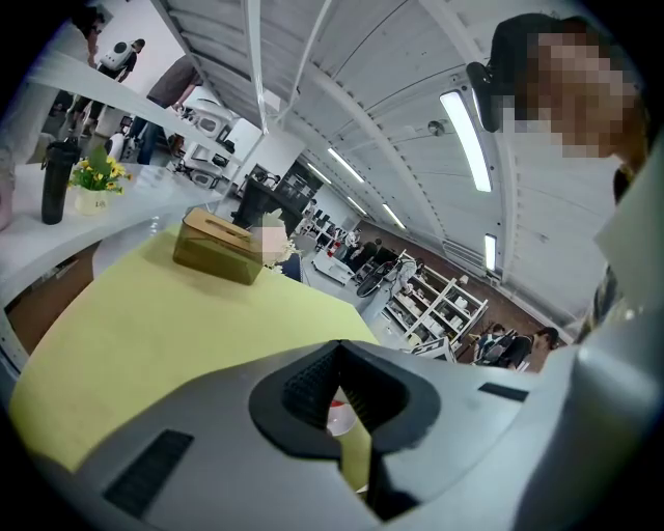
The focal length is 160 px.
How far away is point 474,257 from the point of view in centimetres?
324.3

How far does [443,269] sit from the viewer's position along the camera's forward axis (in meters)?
4.101

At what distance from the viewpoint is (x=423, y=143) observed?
1.901 meters

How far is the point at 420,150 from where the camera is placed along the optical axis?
209.5cm

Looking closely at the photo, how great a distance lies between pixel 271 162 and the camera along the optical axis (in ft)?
14.409

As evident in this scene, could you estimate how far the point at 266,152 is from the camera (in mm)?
4170

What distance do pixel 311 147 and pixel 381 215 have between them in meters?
3.131

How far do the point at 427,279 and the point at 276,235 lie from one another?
196.85 inches

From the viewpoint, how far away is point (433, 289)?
400.6 cm

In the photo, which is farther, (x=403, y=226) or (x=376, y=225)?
(x=376, y=225)

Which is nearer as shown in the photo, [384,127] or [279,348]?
[279,348]

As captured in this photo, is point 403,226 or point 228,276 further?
point 403,226

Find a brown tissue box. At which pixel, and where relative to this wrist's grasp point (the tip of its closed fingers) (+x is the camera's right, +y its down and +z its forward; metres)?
(218, 246), offset (-0.259, -0.091, 0.185)

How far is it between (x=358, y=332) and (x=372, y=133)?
3.076m

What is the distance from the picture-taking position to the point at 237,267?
34.4cm

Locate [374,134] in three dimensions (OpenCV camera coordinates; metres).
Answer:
(0.695, -2.255, 2.234)

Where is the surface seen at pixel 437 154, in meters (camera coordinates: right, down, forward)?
(1.616, -1.719, 1.897)

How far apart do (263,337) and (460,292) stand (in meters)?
4.829
